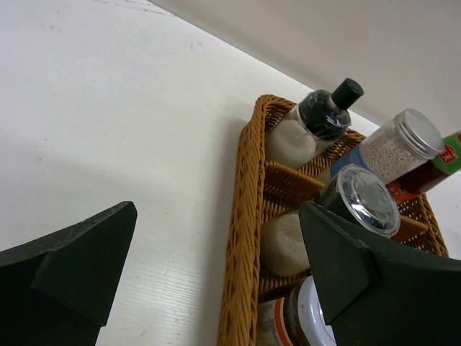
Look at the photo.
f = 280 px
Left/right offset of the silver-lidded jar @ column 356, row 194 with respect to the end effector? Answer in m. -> 0.103 m to the right
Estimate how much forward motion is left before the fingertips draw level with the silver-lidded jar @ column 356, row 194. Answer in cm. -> around 4.0 cm
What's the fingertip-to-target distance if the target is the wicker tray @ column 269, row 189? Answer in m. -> around 0.202 m
